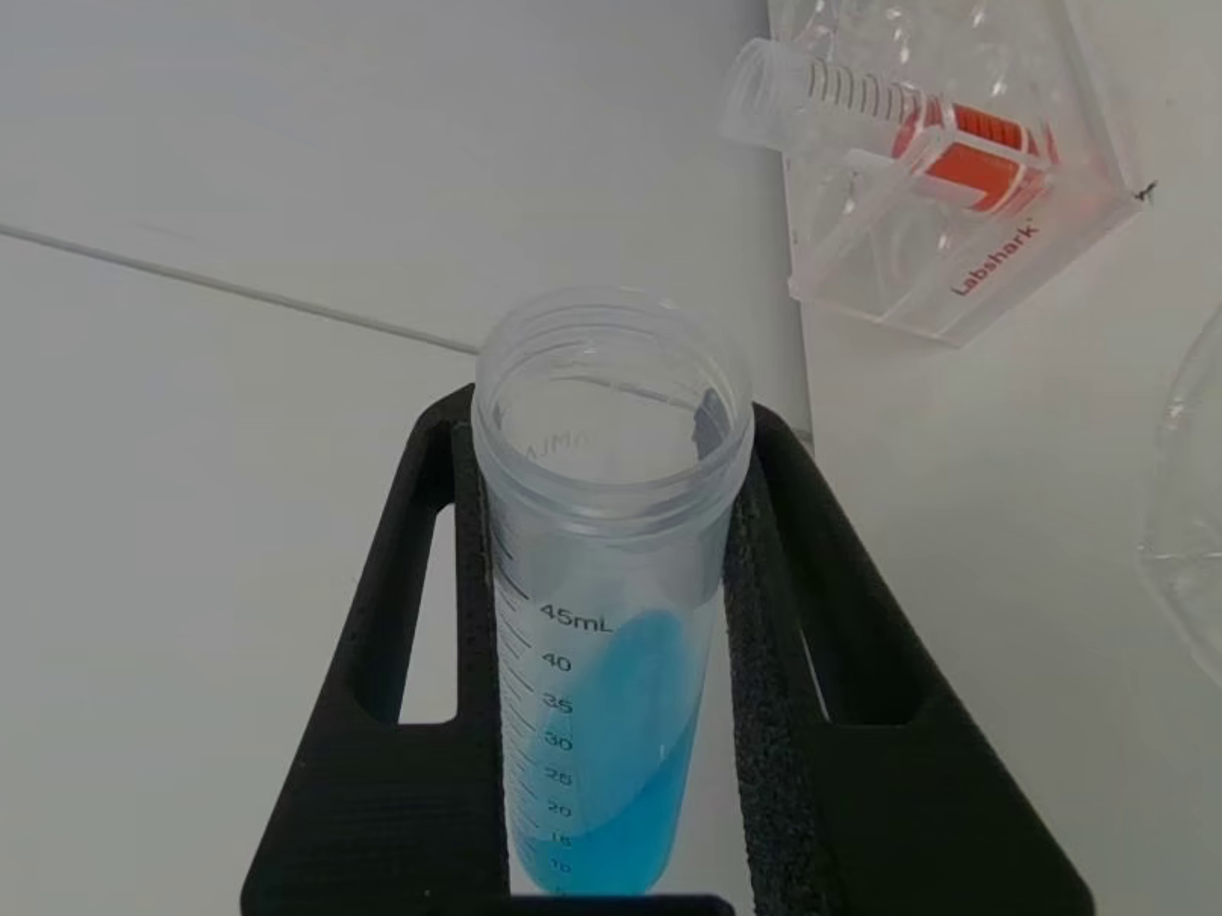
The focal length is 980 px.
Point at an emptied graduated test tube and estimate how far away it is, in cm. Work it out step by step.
Location: (797, 97)
Opposite edges: (729, 83), (1041, 175)
Size in pixels = √((1041 - 729)² + (175 - 83)²) = 325 px
Actual size ≈ 10.2 cm
Distance from the camera = focal length · actual size / size in pixels = 980 · 10.2 / 325 = 30.8 cm
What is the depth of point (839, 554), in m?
0.098
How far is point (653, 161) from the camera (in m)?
0.540
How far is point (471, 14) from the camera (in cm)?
54.9
